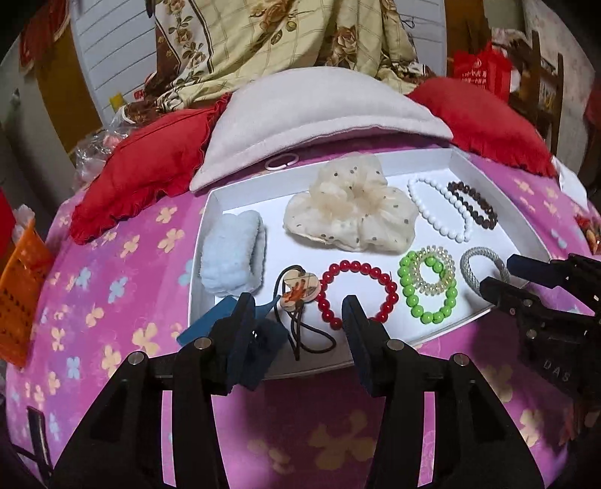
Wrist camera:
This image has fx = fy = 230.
Question: Where along the depth axis is the grey pillow seen at [319, 113], counting from the camera? A rough figure will do. Answer in a sentence.
Answer: The grey pillow seen at [319, 113] has a depth from the camera of 28 centimetres.

Question: Give me the depth of the shallow white tray seen at [288, 255]. A rough figure will do. Answer in a sentence.
Answer: The z-distance from the camera to the shallow white tray seen at [288, 255] is 22 centimetres.

Question: I want to know how far the cream dotted scrunchie seen at [350, 210] is from the camera. A rough figure will do. Answer in a sentence.
Answer: The scene depth at the cream dotted scrunchie seen at [350, 210] is 20 centimetres.

Question: From the viewpoint of this shot, is the surface at [438, 339] under 9 centimetres away? Yes or no?
Answer: no

Question: What's the range from the camera to the surface at [326, 354]? A rough figure will do. Answer in a sentence.
Answer: The depth of the surface at [326, 354] is 15 centimetres.

Question: I'm checking: the surface at [409, 227] further than 8 centimetres from the camera? Yes or no?
Answer: yes

